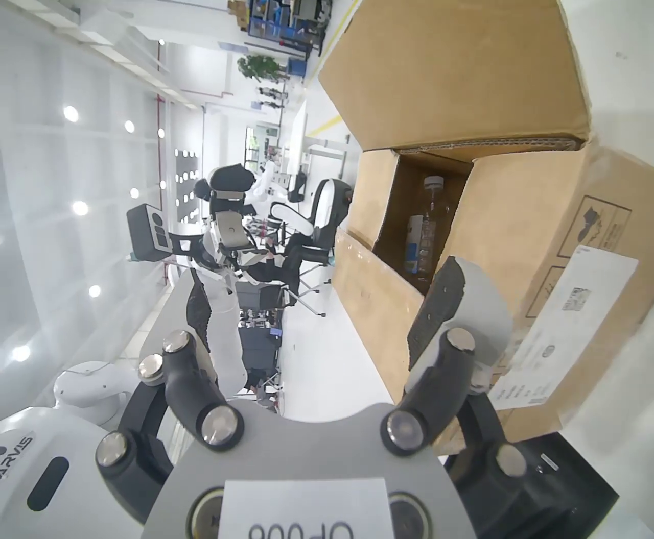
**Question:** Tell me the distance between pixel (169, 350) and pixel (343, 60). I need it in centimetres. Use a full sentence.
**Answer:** Measured point to point, pixel (169, 350) and pixel (343, 60) are 30.1 centimetres apart.

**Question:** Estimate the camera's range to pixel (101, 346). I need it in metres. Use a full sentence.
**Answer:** Relative to the camera, pixel (101, 346) sits at a depth of 5.145 metres.

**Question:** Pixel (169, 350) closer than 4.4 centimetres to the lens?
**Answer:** nope

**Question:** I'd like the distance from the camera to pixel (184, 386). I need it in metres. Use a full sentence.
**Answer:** The distance from the camera to pixel (184, 386) is 0.066 metres.

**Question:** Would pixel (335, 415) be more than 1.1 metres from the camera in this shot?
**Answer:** yep

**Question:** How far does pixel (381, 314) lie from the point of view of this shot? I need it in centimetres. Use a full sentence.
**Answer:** The depth of pixel (381, 314) is 26.3 centimetres.

